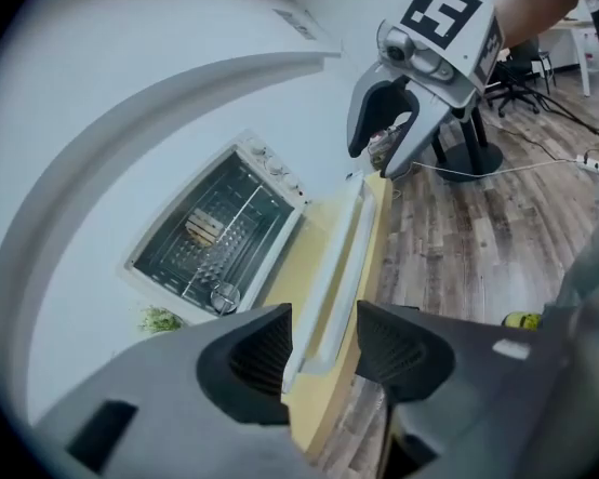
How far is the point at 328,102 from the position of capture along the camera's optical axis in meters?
1.24

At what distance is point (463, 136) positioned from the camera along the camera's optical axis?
0.93 metres

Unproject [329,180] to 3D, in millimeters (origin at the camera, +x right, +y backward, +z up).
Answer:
(206, -1095, 423)

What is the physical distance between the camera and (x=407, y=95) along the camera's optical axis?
104mm

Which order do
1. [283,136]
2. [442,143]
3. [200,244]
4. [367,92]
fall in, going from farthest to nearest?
[442,143], [283,136], [200,244], [367,92]

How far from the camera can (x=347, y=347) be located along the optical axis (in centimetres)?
16.1

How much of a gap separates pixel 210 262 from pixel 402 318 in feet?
1.84

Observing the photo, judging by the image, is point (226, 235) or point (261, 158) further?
point (226, 235)

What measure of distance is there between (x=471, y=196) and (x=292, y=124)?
1.29m

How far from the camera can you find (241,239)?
57.7 cm

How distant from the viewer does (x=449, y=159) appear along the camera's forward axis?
93.7 cm

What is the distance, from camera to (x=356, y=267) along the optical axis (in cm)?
20.6

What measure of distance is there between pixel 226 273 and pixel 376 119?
22.29 inches

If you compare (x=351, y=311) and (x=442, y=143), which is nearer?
(x=351, y=311)

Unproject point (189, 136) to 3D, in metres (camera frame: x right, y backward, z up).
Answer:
(-0.504, -0.591, 0.441)

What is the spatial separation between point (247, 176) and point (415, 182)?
4.613 feet

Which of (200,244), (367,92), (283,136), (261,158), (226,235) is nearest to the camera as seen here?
(367,92)

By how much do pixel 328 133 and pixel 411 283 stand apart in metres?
1.26

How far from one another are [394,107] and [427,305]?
870 millimetres

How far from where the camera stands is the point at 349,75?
64.29 inches

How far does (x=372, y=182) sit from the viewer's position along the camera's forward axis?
1.024 feet

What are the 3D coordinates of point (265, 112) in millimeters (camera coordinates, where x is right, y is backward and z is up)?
(-230, -832, 761)

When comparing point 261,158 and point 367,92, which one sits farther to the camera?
point 261,158
